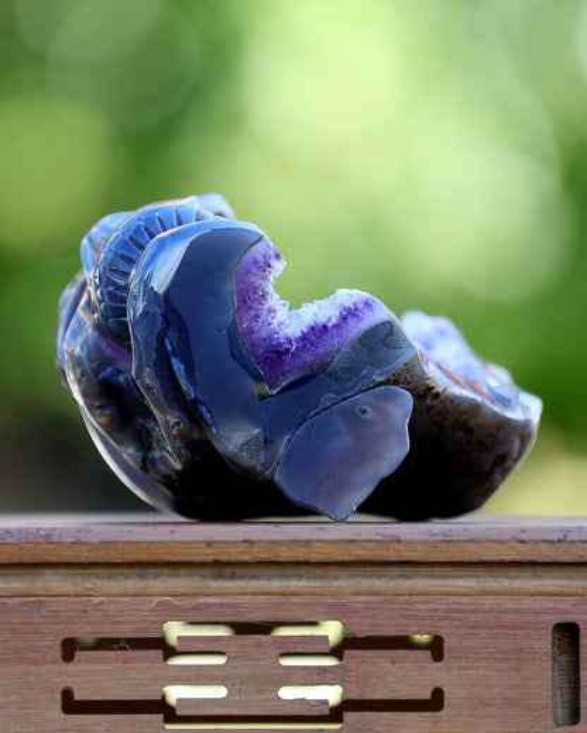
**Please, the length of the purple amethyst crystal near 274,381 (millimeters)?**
It's 108 millimeters long.

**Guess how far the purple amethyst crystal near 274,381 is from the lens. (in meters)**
I'd estimate 0.35 meters.

